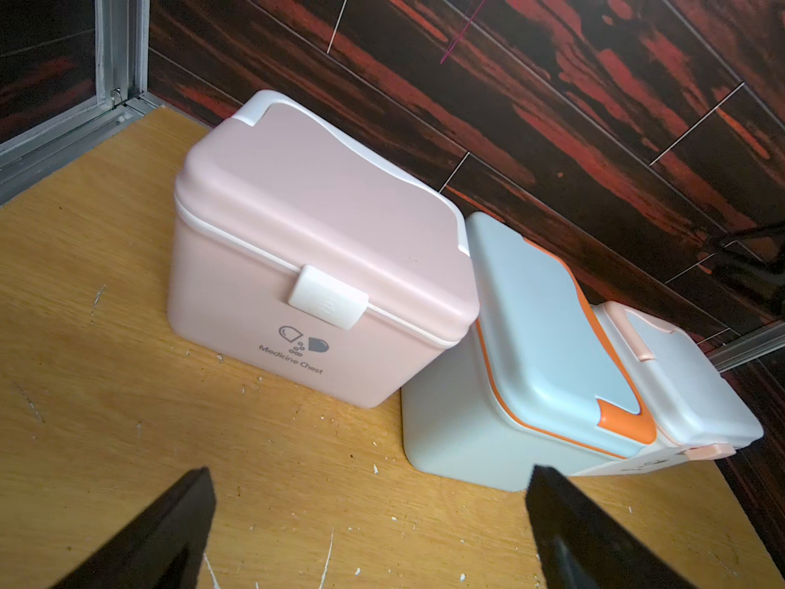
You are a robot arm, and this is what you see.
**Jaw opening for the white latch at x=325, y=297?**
3.0 centimetres

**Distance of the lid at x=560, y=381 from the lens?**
23.0 centimetres

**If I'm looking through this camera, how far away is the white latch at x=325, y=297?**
21.1 centimetres

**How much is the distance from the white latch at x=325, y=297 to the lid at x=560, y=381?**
17.2 centimetres

